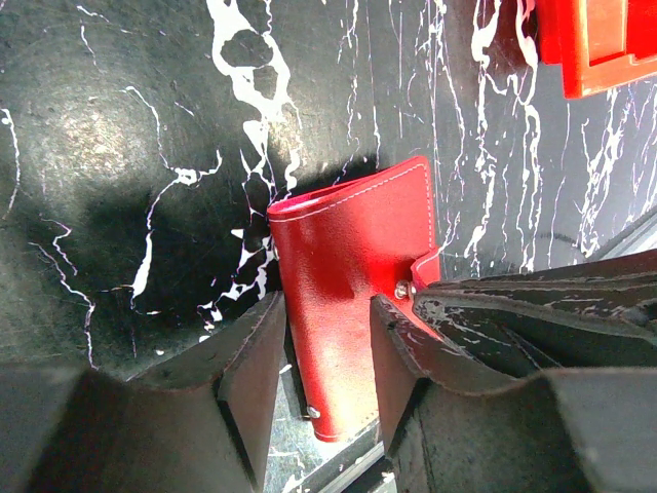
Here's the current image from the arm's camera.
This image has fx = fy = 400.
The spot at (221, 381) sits 7.0 cm from the camera.
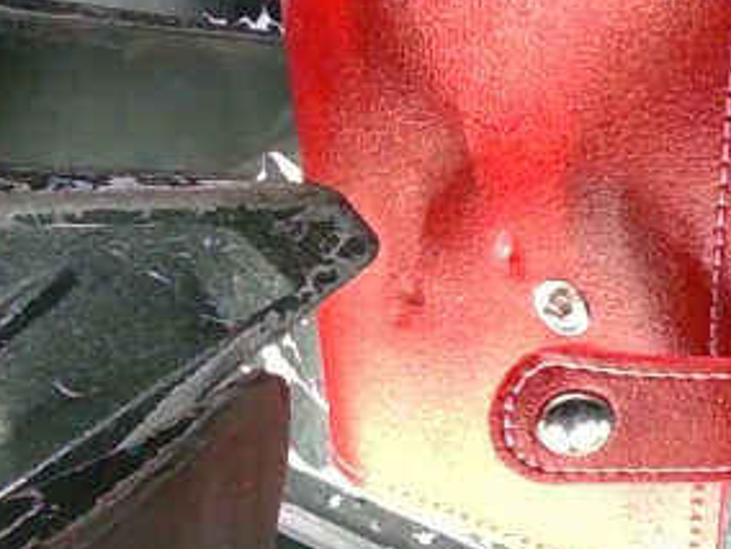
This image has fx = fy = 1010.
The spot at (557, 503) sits 15.8 cm from the camera.
